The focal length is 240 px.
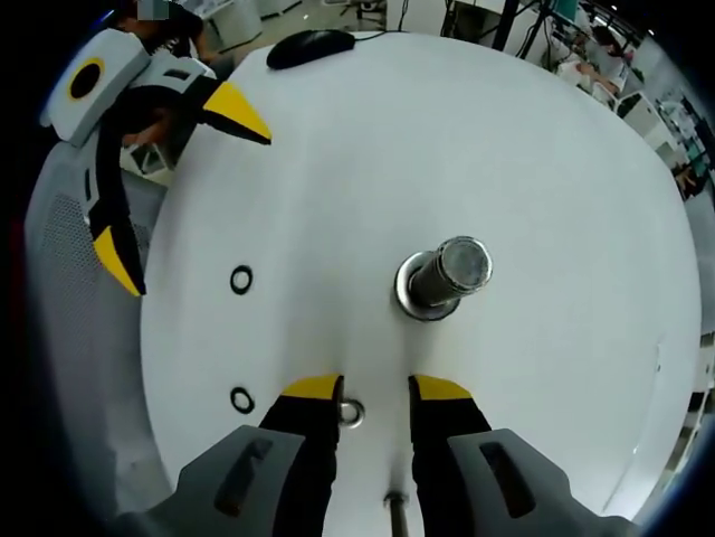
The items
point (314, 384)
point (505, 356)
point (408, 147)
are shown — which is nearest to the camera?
point (314, 384)

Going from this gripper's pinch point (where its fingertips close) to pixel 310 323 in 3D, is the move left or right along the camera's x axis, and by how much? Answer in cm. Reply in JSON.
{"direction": "left", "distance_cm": 3.6}

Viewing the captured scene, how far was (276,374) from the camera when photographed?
12.6cm

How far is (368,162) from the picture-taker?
0.501 ft

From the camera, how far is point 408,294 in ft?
0.387

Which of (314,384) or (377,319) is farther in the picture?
(377,319)

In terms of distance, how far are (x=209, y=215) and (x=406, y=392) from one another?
7.29 inches

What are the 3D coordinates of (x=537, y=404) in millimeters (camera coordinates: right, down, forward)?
(119, 91, 113)

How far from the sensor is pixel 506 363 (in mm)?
122

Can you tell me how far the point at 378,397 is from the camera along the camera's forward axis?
0.122m

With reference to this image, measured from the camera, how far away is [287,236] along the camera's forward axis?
143 mm

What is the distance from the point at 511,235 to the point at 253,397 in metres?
0.200

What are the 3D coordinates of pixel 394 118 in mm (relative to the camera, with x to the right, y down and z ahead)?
(23, -126, 162)

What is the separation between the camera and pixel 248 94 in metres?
0.183

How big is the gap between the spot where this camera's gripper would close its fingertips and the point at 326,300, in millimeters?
54

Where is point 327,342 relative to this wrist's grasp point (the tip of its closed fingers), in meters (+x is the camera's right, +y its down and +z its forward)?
(-0.026, -0.023, 0.004)

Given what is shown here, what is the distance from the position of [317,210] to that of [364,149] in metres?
0.059

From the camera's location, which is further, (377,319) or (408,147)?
(408,147)

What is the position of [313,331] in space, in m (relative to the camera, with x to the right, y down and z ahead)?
(-0.030, 0.033, 0.131)

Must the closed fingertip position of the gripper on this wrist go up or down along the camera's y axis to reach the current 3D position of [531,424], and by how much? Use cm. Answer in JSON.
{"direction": "down", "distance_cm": 4.4}

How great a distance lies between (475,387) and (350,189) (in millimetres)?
148

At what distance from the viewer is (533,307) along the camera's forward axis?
0.128 m

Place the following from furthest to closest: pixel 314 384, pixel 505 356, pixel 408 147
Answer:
pixel 408 147
pixel 505 356
pixel 314 384

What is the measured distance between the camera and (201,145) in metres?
0.170

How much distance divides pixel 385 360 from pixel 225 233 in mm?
138

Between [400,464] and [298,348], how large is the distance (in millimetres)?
98

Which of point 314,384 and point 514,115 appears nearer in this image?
point 314,384
